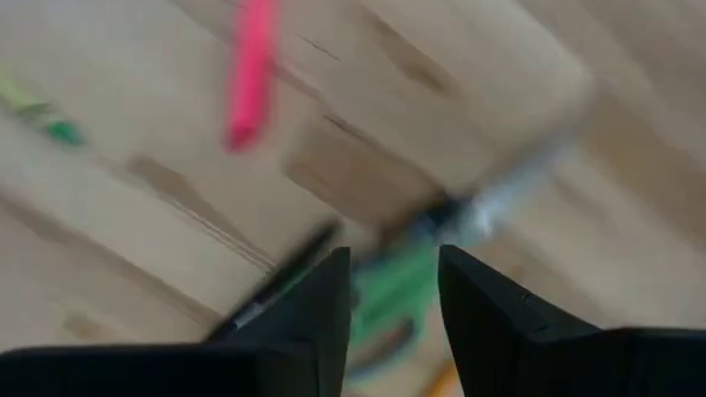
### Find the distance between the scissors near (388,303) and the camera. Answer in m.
0.206

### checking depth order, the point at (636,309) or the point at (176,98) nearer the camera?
point at (176,98)

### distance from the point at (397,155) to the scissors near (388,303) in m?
0.079

